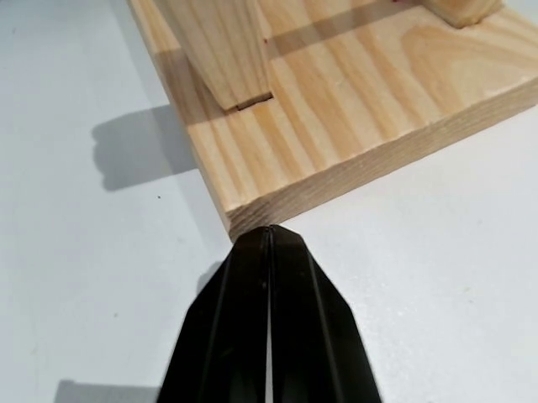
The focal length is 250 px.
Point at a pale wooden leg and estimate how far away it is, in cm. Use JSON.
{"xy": [217, 31], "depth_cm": 6.9}
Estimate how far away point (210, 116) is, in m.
0.10
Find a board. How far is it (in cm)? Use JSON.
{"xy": [378, 84], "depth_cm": 10.0}
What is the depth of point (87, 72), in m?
0.15
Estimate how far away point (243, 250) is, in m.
0.08
